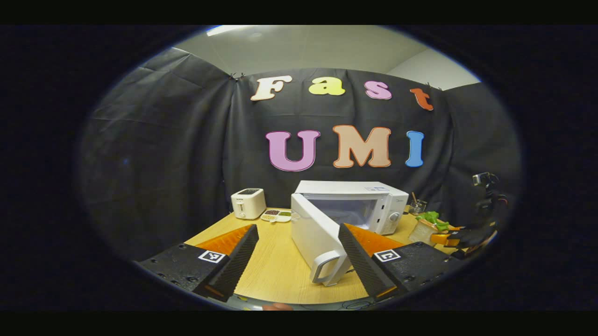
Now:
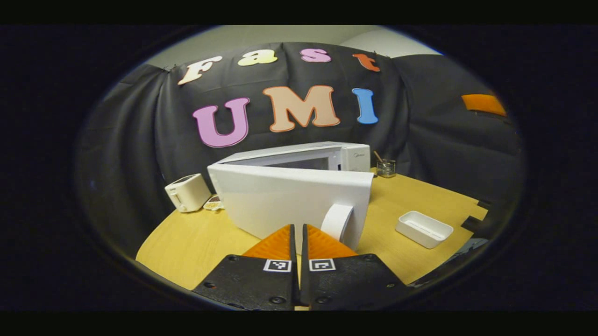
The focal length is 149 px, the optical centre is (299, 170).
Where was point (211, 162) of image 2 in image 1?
[276, 180]
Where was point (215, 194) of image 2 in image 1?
[270, 208]
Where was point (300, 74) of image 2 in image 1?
[364, 111]
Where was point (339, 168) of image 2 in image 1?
[381, 208]
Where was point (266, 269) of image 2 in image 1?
on the gripper
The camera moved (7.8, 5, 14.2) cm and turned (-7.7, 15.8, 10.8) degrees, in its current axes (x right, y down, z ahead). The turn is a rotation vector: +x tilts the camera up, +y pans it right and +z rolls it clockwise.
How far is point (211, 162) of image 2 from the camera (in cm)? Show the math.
Same point in image 1: (276, 180)
Lens distortion: too large to triangulate
Estimated depth ≈ 64.6 cm
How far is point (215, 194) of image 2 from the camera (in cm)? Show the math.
Same point in image 1: (270, 208)
Lens distortion: too large to triangulate
Estimated depth ≈ 68.5 cm
